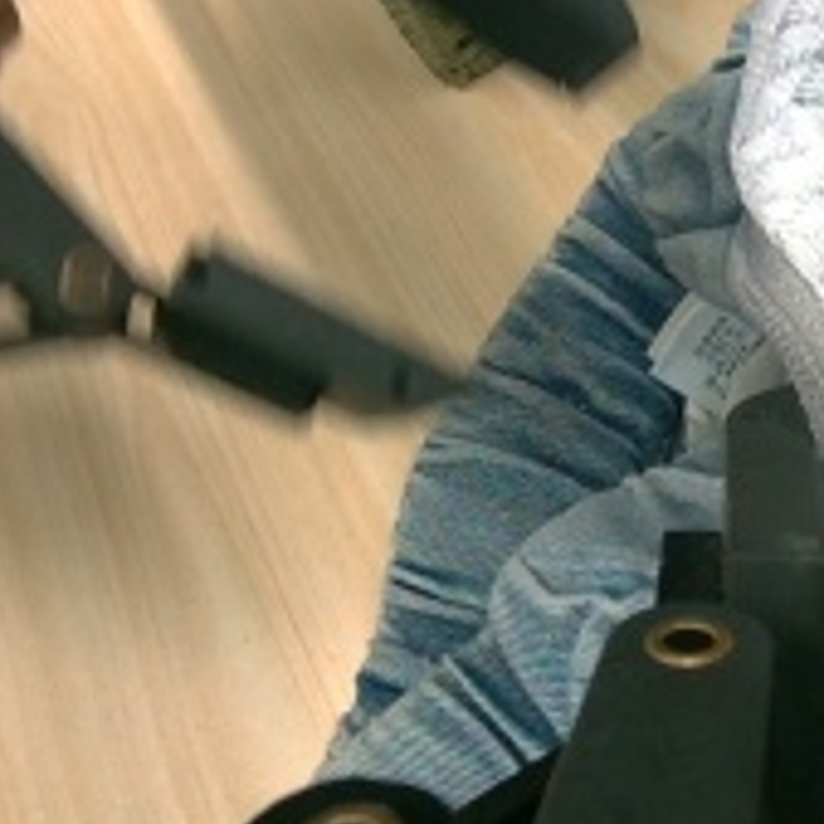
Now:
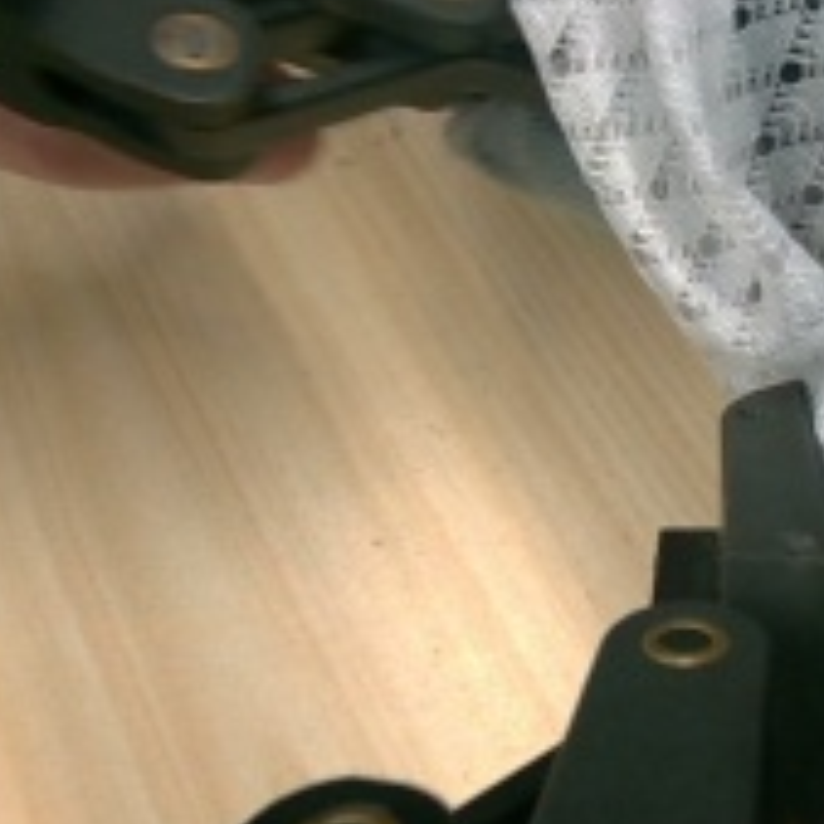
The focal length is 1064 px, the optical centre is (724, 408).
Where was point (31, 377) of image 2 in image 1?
[158, 605]
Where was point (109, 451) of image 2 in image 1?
[224, 673]
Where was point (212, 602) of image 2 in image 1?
hidden
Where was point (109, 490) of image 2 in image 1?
[223, 708]
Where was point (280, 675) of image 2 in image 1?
out of view
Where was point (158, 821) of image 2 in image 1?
out of view
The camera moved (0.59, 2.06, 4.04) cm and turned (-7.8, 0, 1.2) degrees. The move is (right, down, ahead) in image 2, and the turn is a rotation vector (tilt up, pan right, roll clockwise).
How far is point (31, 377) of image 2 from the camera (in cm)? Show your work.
Same point in image 1: (158, 605)
Lens distortion: small
With the camera's turn undone = (158, 605) rotated by (7.8, 0, -1.2) degrees = (170, 470)
Disparity in x = 170 - 31 = 139 px
Pixels from centre = 170 - 724 = -554 px
Depth = (focal length * move right - pixels from centre * move ahead) / disparity = (1064 * 0.59 - (-554) * 4.04) / 139 = (627.76 - (-2238.16)) / 139 = 2865.92 / 139 = 20.6 cm
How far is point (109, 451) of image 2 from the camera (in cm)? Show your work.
Same point in image 1: (224, 673)
Lens distortion: small
With the camera's turn undone = (224, 673) rotated by (7.8, 0, -1.2) degrees = (240, 533)
Disparity in x = 240 - 109 = 131 px
Pixels from centre = 240 - 724 = -484 px
Depth = (focal length * move right - pixels from centre * move ahead) / disparity = (1064 * 0.59 - (-484) * 4.04) / 131 = (627.76 - (-1955.36)) / 131 = 2583.12 / 131 = 19.7 cm
